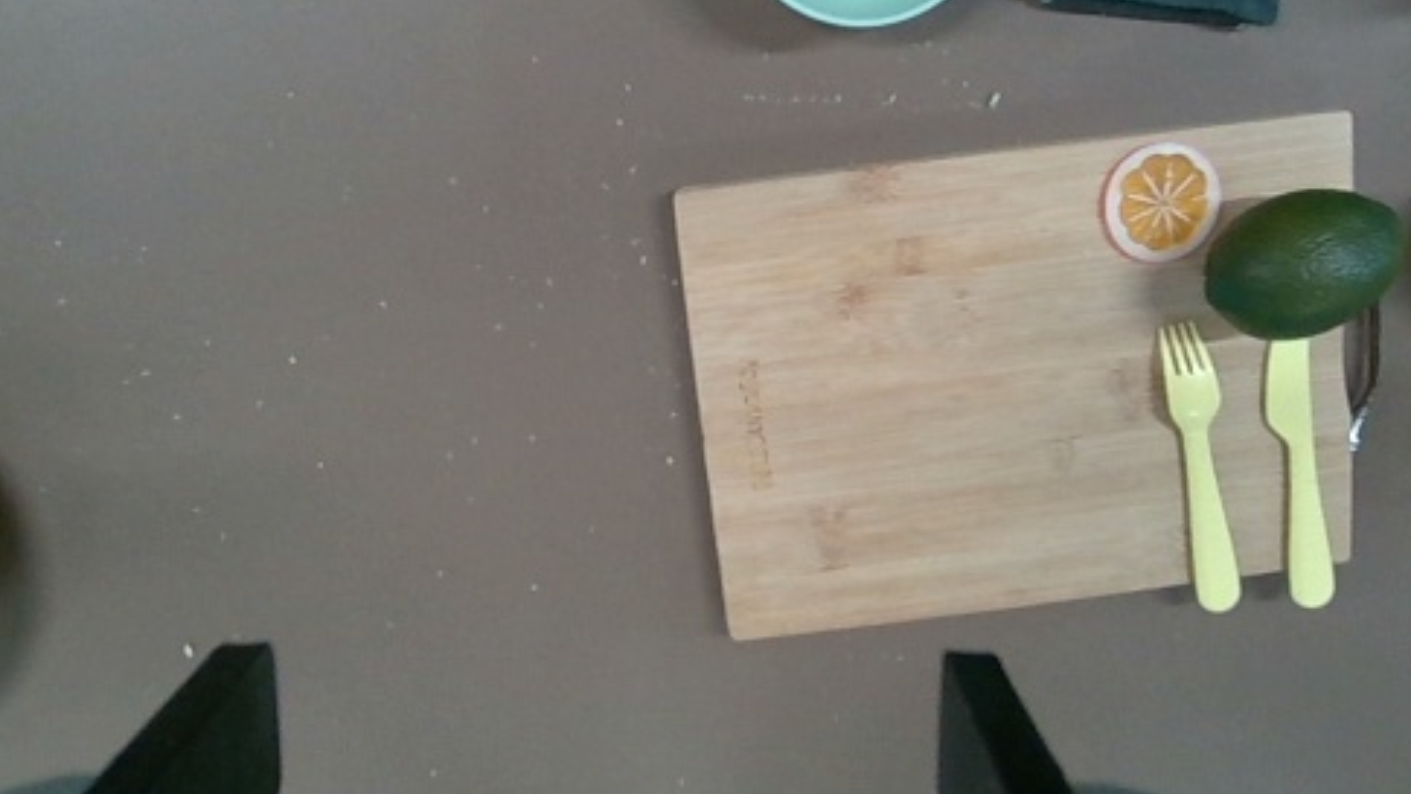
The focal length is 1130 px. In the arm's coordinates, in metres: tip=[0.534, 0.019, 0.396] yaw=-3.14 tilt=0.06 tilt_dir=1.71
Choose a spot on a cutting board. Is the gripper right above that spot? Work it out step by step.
Cutting board: pixel (935, 426)
Going straight down, the gripper lands at: (656, 246)
Error right in the image ≈ 0.138 m
Error up in the image ≈ -0.090 m
Image right, in the arm's axes = (cos(yaw), sin(yaw)) = (cos(-3.14), sin(-3.14)) = (-1.000, -0.002)
Image up, in the arm's axes = (-sin(yaw), cos(yaw)) = (0.002, -1.000)
Move = error right × image right + error up × image up = 0.138 × (-1.000, -0.002) + (-0.090) × (0.002, -1.000) = (-0.138, 0.090) m
Goal = tip + move = (0.534, 0.019) + (-0.138, 0.090) = (0.396, 0.109) m
Length of the move = √((-0.138)² + 0.090²) = 0.165 m
Lined up (within 0.02 m)? 0.165 ≥ 0.02, so no
